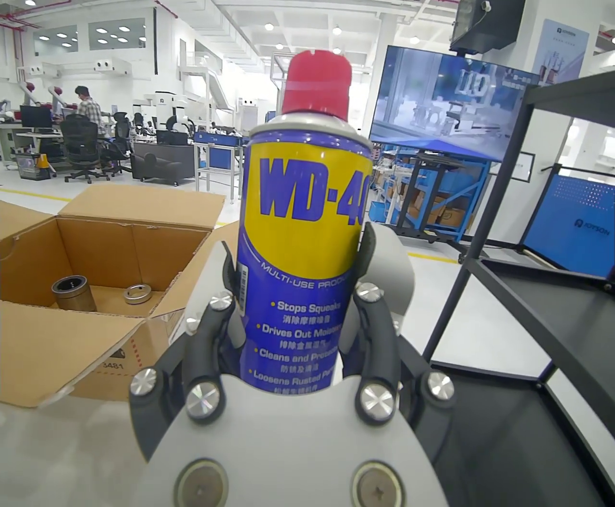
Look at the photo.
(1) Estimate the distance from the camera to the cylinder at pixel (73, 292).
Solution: 13.8 in
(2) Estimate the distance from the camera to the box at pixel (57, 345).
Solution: 6.9 in
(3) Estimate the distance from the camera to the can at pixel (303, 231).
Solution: 3.4 in
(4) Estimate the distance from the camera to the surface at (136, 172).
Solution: 147.6 in
